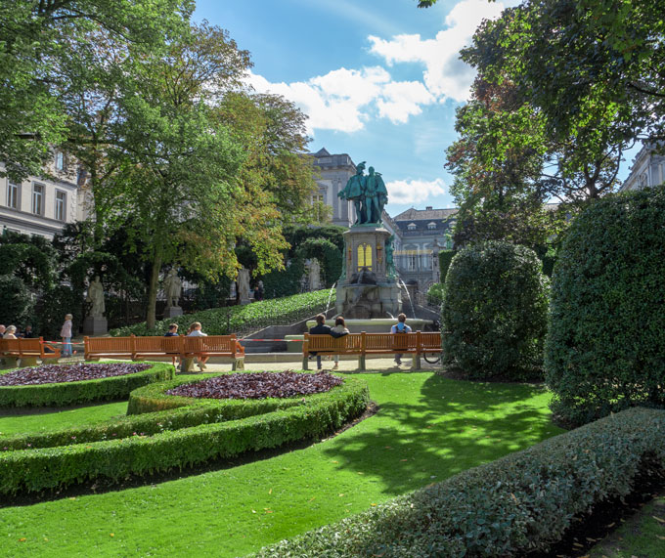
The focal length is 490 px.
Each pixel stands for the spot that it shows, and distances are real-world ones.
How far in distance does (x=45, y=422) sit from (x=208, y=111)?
16.9 meters

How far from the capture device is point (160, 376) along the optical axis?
33.9ft

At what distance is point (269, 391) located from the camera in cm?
763

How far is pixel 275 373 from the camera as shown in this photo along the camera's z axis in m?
9.21

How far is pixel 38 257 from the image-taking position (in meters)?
22.2

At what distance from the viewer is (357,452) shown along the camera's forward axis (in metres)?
5.68

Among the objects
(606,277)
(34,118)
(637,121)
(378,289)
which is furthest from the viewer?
(378,289)

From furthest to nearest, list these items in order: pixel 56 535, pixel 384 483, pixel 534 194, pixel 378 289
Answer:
pixel 378 289
pixel 534 194
pixel 384 483
pixel 56 535

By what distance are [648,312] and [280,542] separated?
5188 mm

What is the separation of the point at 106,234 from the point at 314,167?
21.7 meters

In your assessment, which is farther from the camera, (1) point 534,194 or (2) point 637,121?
(1) point 534,194

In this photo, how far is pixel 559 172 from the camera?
16.1 meters

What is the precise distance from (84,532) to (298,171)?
32516mm

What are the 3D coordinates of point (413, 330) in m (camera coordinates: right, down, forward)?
(3.09, 1.99, 18.94)

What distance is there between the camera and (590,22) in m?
6.82

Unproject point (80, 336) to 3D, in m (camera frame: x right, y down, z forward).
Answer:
(-12.10, 2.77, 23.72)

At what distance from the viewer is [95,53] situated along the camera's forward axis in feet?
58.2

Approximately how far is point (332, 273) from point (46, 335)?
18.5 m

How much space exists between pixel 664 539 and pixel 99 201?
22844 mm

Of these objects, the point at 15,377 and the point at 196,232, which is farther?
the point at 196,232

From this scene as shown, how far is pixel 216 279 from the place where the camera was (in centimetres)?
2342

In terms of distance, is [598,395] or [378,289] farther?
[378,289]

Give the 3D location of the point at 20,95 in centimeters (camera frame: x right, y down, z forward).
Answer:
(-814, -479, 1287)
